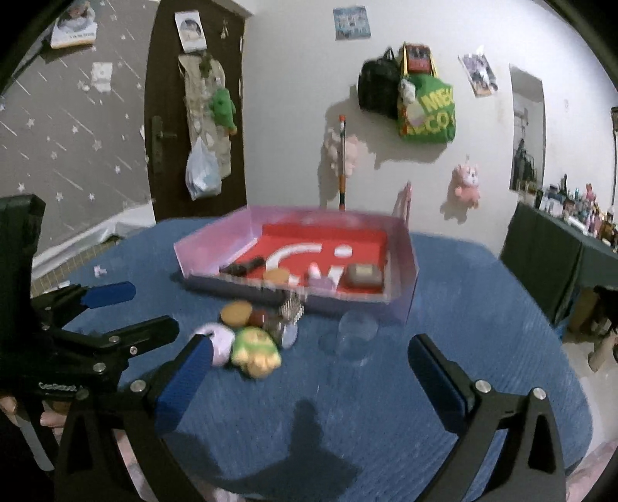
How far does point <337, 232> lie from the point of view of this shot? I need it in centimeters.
It's about 44.6 centimeters away.

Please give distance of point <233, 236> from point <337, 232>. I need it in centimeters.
Roughly 20.1 centimeters.

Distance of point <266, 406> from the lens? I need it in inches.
6.7 inches or so.

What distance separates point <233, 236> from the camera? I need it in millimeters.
Around 441 millimeters.

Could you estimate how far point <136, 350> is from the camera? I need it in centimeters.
I'd estimate 10.1 centimeters.

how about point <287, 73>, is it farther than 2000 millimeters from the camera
nope

